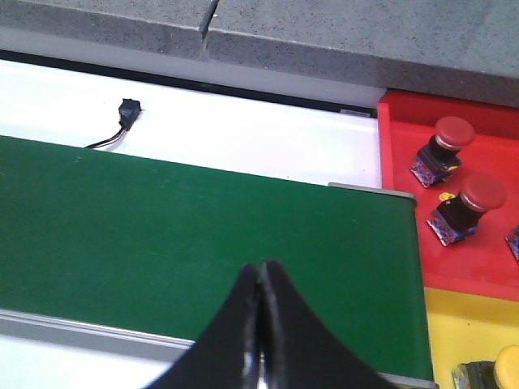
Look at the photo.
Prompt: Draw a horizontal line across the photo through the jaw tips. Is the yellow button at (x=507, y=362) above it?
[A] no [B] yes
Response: A

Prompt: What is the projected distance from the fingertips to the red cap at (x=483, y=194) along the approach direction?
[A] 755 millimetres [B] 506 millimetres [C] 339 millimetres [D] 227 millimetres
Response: D

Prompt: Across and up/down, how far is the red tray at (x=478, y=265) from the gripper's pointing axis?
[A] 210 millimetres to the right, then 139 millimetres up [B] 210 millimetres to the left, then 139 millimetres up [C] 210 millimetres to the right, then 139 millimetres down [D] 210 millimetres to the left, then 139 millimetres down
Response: C

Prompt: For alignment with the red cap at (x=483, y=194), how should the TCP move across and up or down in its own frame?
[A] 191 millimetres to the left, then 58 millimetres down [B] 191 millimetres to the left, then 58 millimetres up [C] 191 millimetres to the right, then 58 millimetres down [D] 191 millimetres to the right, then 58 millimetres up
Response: C

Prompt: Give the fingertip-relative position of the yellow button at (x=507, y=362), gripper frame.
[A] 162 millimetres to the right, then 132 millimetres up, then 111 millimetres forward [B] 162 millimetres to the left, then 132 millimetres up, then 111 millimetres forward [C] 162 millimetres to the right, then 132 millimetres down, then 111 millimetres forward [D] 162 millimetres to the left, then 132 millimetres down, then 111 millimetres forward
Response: C

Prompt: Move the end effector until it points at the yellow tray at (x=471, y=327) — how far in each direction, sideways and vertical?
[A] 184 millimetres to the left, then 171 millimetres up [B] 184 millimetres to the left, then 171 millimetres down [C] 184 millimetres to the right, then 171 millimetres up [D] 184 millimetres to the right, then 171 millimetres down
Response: D

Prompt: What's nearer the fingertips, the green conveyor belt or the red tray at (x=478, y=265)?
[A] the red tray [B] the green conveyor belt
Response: B

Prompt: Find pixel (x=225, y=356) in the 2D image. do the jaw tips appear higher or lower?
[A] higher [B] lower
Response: A

